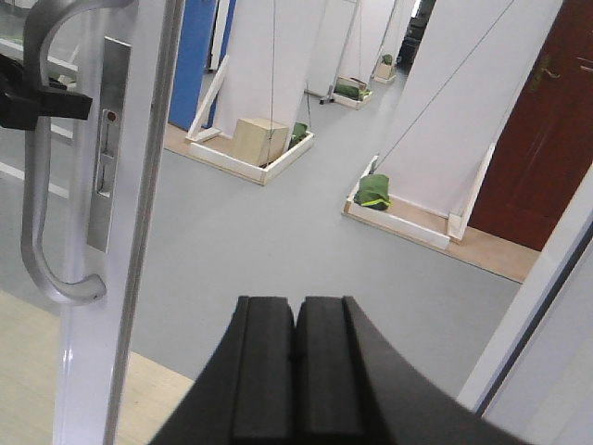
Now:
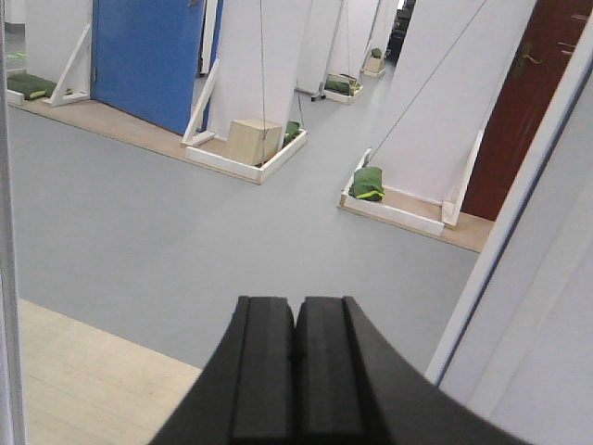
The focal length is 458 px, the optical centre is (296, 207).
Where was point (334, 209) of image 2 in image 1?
[338, 216]
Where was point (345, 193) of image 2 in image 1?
[349, 199]
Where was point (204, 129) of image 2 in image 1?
[209, 125]
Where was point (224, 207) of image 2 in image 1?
[225, 207]
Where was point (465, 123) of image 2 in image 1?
[477, 135]
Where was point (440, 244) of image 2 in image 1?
[445, 258]
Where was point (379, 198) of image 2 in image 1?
[385, 207]
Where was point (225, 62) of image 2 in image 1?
[235, 59]
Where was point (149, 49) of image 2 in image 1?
hidden
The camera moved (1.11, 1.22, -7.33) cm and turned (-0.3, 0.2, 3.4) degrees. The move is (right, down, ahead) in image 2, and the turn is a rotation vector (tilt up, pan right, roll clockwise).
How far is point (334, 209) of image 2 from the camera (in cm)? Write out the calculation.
Same point in image 1: (338, 216)
Lens distortion: small
With the camera's turn undone = (338, 216) rotated by (0.3, -0.2, -3.4) degrees = (337, 211)
Disparity in x = 337 - 334 = 3 px, too small to triangulate
Depth ≈ 275.8 cm
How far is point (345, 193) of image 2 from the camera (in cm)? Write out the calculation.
Same point in image 1: (349, 199)
Lens distortion: small
With the camera's turn undone = (349, 199) rotated by (0.3, -0.2, -3.4) degrees = (347, 194)
Disparity in x = 347 - 345 = 2 px, too small to triangulate
Depth ≈ 281.1 cm
